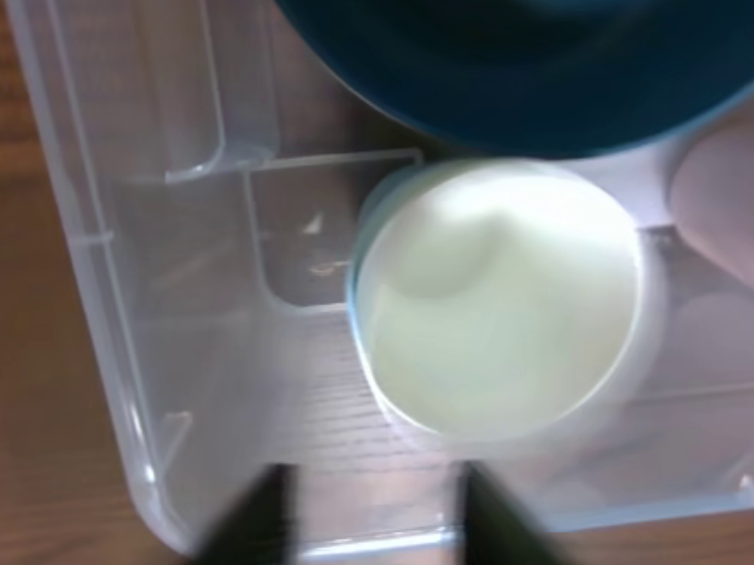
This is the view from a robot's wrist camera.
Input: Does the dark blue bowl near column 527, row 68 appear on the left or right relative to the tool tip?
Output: right
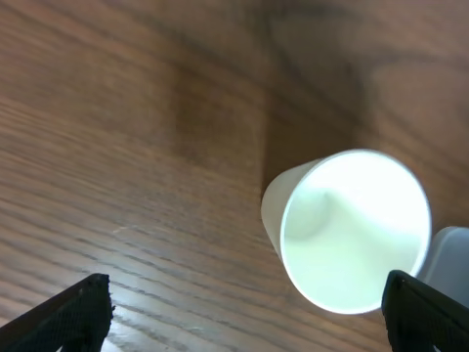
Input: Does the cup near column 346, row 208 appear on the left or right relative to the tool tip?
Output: right
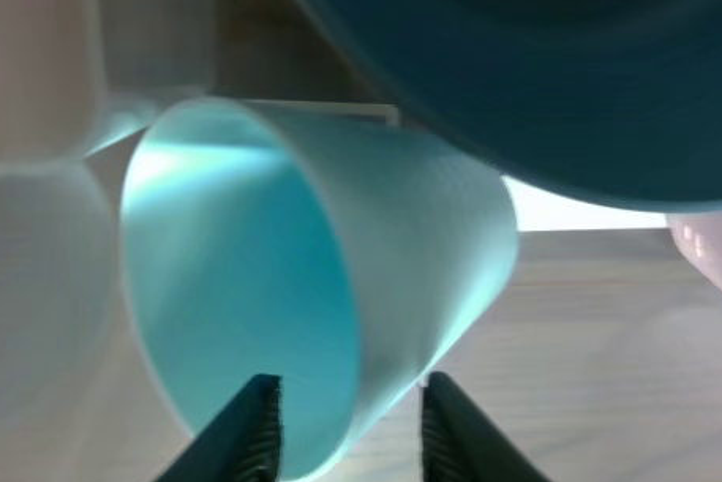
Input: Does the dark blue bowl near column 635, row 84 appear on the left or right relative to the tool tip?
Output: right
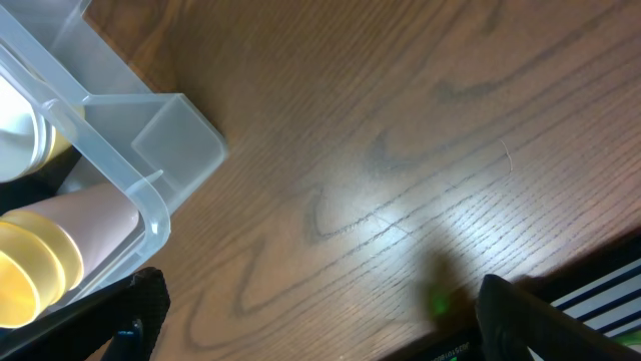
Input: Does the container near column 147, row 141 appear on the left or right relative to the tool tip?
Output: left
